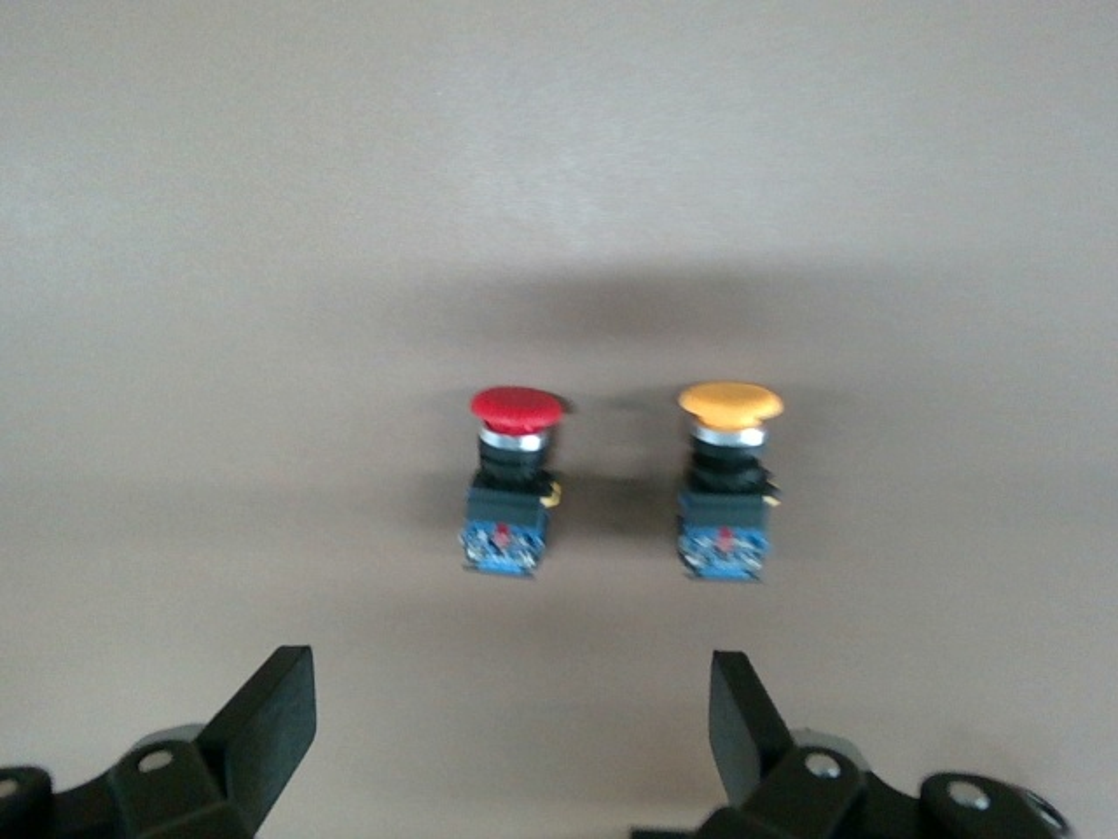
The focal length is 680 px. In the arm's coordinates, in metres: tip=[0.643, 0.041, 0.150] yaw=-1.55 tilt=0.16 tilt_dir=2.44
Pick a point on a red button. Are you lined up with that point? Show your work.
Red button: pixel (517, 472)
Going straight down, the gripper lands at: (571, 474)
Offset right in the picture ≈ -0.021 m
Offset up in the picture ≈ 0.009 m
Picture right, in the arm's axes = (cos(yaw), sin(yaw)) = (cos(-1.55), sin(-1.55)) = (0.021, -1.000)
Picture up, in the arm's axes = (-sin(yaw), cos(yaw)) = (1.000, 0.021)
Move = offset right * picture right + offset up * picture up = -0.021 * (0.021, -1.000) + 0.009 * (1.000, 0.021) = (0.009, 0.021) m
Goal = tip + move = (0.643, 0.041) + (0.009, 0.021) = (0.652, 0.062) m
Distance to move = sqrt(0.009^2 + 0.021^2) = 0.023 m
Lined up (within 0.02 m)? 0.023 >= 0.02, so no
